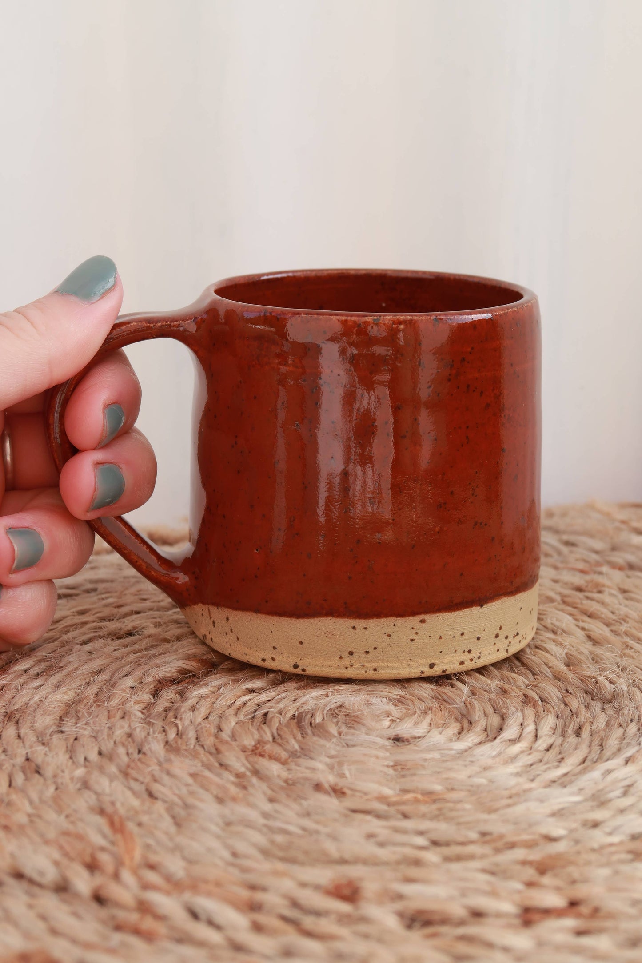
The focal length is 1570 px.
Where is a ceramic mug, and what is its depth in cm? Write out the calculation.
Position in the image: (353, 471)
Edges: (322, 271), (388, 675)
Apparent size = √((388 − 322)² + (675 − 271)²) = 409 px
True size ≈ 9.6 cm
Depth = focal length × true size ÷ apparent size = 1570 × 9.6 ÷ 409 = 36.9 cm
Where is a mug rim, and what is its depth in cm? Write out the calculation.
Position in the image: (400, 273)
Edges: (207, 291), (536, 296)
Apparent size = √((536 − 207)² + (296 − 291)²) = 329 px
True size ≈ 8.4 cm
Depth = focal length × true size ÷ apparent size = 1570 × 8.4 ÷ 329 = 40.1 cm
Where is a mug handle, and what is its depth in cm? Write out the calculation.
Position in the image: (64, 448)
Edges: (118, 321), (150, 581)
Apparent size = √((150 − 118)² + (581 − 321)²) = 262 px
True size ≈ 6.4 cm
Depth = focal length × true size ÷ apparent size = 1570 × 6.4 ÷ 262 = 38.4 cm
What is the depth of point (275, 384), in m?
0.36
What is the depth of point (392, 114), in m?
0.54
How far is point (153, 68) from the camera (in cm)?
52.4
